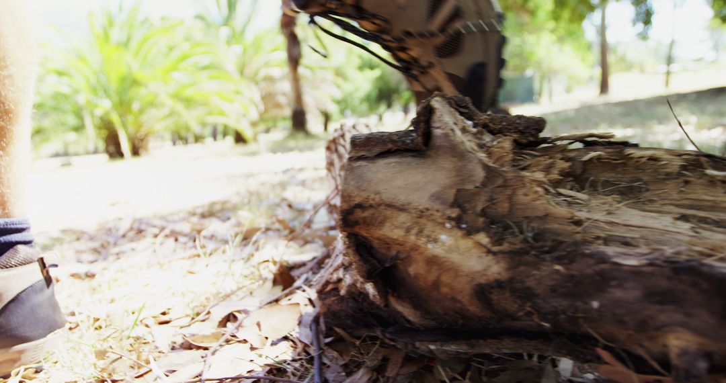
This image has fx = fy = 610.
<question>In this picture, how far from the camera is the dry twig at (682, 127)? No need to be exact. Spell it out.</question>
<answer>twenty-five inches</answer>
